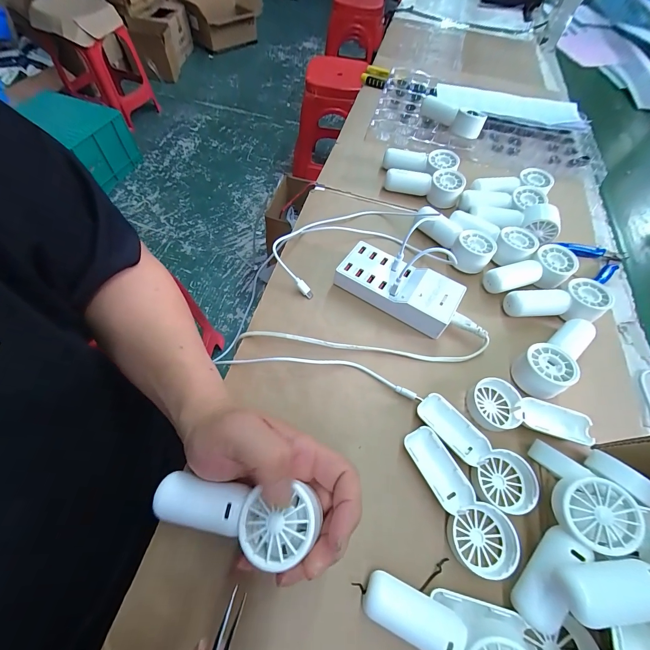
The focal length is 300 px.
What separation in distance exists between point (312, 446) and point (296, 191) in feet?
3.233

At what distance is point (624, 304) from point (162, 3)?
269.8 centimetres

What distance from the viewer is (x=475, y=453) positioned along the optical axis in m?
0.275

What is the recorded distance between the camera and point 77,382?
0.329 m

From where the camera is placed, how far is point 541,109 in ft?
1.891

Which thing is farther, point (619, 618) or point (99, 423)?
point (99, 423)

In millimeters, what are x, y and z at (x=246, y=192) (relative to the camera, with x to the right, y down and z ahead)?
(-374, -631, 1453)

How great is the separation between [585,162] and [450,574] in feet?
2.100

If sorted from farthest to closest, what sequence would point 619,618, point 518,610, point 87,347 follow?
point 87,347
point 518,610
point 619,618

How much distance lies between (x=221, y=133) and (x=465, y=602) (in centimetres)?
199.7

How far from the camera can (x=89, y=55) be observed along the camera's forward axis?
134.2 cm

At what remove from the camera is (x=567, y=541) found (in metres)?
0.214

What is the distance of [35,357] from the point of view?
12.23 inches

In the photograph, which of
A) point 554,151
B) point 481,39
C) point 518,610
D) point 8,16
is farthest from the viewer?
point 8,16

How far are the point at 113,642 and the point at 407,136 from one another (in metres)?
0.687

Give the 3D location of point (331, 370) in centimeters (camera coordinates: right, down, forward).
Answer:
(0.7, 4.6, 30.5)

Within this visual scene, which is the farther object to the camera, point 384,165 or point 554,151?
point 554,151

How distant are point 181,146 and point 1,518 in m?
1.756

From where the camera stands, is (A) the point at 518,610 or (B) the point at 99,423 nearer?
(A) the point at 518,610

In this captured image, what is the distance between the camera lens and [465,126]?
20.02 inches

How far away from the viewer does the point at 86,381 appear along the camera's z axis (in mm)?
332

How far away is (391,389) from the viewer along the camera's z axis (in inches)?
11.88

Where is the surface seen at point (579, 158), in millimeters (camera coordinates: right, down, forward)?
(434, -284, 519)
